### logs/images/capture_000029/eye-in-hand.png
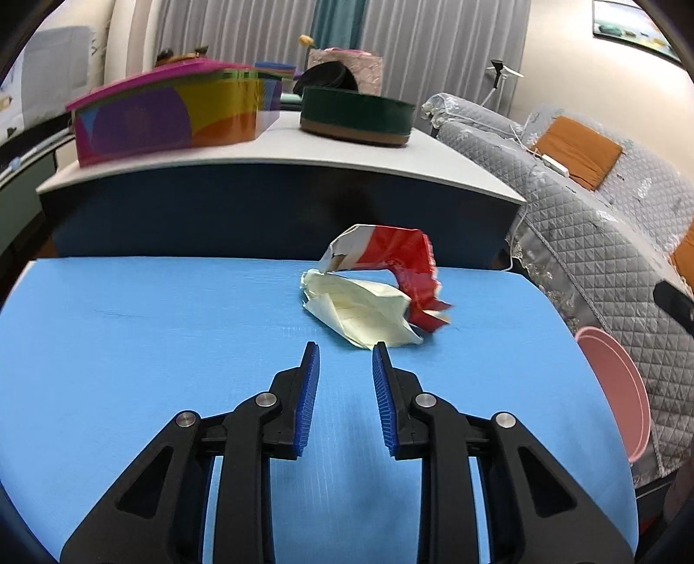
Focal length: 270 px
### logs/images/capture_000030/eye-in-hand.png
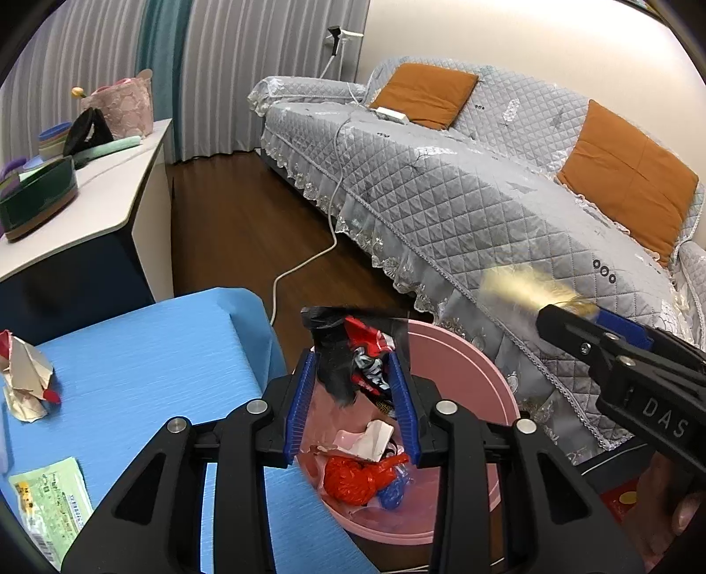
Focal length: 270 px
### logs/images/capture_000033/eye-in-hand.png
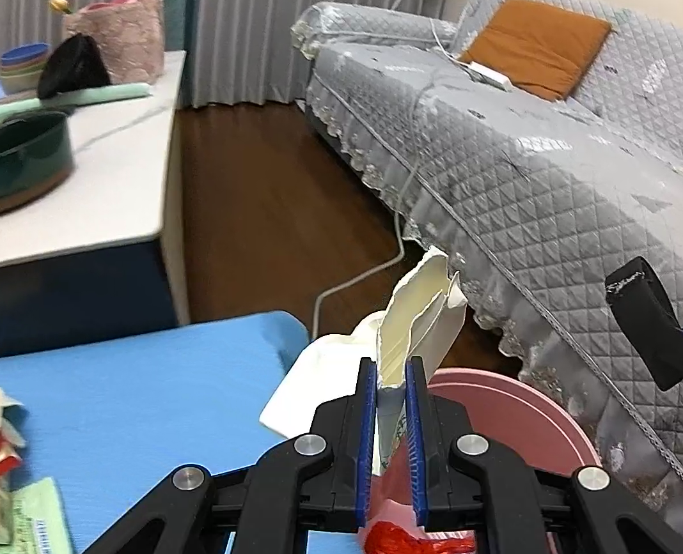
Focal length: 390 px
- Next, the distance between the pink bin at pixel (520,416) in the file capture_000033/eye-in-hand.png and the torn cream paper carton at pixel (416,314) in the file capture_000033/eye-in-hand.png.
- Approximately 12.0 inches.
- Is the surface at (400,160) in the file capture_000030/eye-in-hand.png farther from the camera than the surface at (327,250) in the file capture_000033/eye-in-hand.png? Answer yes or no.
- No.
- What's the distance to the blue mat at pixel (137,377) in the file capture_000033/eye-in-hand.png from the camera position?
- Approximately 11.3 inches.
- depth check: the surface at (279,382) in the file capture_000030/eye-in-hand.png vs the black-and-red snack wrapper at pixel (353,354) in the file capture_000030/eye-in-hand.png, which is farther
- The black-and-red snack wrapper at pixel (353,354) in the file capture_000030/eye-in-hand.png.
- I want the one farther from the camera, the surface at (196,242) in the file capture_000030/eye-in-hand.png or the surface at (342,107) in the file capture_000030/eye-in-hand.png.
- The surface at (342,107) in the file capture_000030/eye-in-hand.png.
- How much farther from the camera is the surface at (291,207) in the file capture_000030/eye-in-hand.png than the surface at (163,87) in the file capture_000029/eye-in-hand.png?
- 39.9 inches.
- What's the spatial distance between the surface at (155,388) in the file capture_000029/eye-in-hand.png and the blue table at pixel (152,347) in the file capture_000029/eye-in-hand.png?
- Approximately 1.4 inches.
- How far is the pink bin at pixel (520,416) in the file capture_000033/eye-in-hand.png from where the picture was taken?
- Approximately 14.3 inches.
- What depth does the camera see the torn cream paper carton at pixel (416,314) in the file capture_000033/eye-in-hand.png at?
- Approximately 5.4 inches.
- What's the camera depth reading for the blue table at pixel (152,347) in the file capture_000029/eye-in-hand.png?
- Approximately 6.2 inches.
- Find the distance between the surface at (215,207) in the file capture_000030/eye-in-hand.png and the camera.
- Approximately 42.8 inches.
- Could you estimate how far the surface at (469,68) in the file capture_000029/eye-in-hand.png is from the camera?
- Approximately 58.0 inches.
